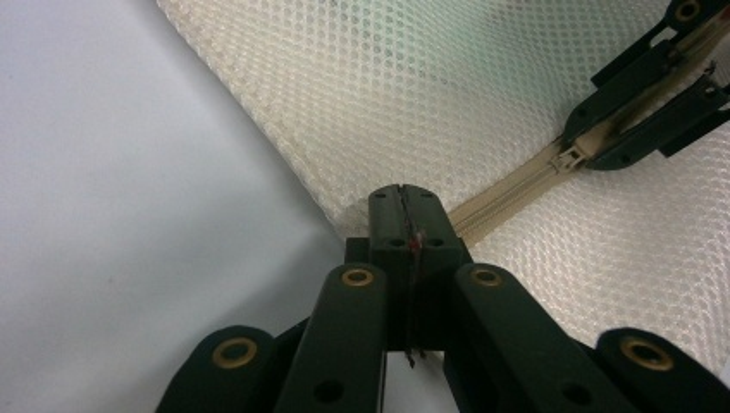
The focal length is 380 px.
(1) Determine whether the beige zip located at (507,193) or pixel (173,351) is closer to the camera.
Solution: pixel (173,351)
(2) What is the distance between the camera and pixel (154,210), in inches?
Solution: 4.1
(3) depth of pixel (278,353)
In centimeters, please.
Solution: 6.1
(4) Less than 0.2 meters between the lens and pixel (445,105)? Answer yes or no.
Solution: yes
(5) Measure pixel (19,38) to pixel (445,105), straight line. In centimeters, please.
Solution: 14.0
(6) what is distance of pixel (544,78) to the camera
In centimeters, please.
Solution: 14.8
